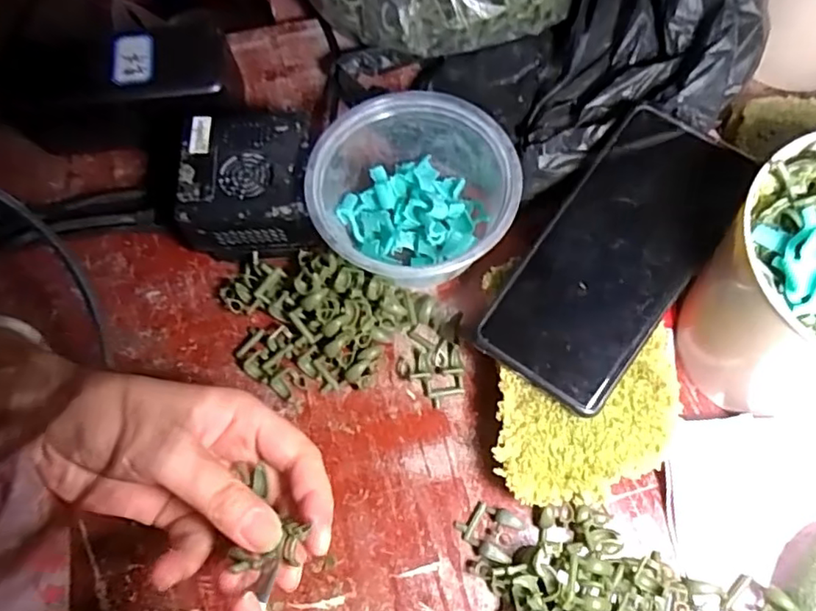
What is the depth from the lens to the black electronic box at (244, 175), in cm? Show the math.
Edges: (242, 111), (242, 259)
Real size parallel to the image plane ≈ 9.1 cm
Size in pixels = 259 - 111 = 148 px
Focal length ≈ 590 px
Distance from the camera = focal length · real size / size in pixels = 590 · 9.1 / 148 = 36.3 cm
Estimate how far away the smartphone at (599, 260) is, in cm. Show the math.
Edges: (702, 135), (529, 383)
Real size parallel to the image plane ≈ 15.6 cm
Size in pixels = √((702 - 529)² + (383 - 135)²) = 302 px
Distance from the camera = focal length · real size / size in pixels = 590 · 15.6 / 302 = 30.5 cm
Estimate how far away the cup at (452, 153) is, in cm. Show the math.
Edges: (303, 191), (522, 191)
Real size parallel to the image plane ≈ 13.1 cm
Size in pixels = 522 - 303 = 219 px
Distance from the camera = focal length · real size / size in pixels = 590 · 13.1 / 219 = 35.3 cm
